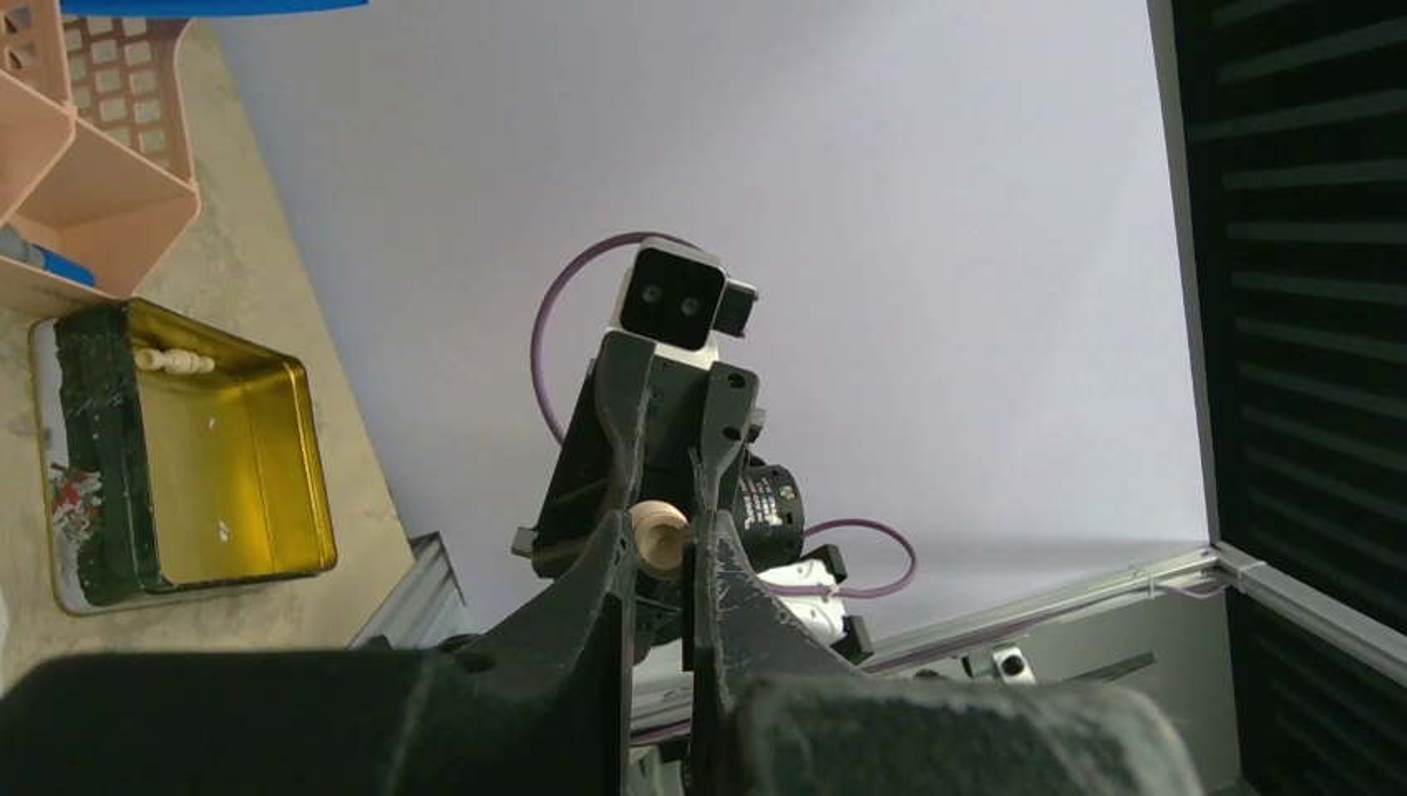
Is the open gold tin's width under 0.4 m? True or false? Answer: true
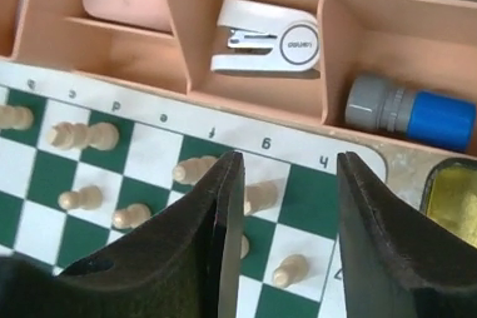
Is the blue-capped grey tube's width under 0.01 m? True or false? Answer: false
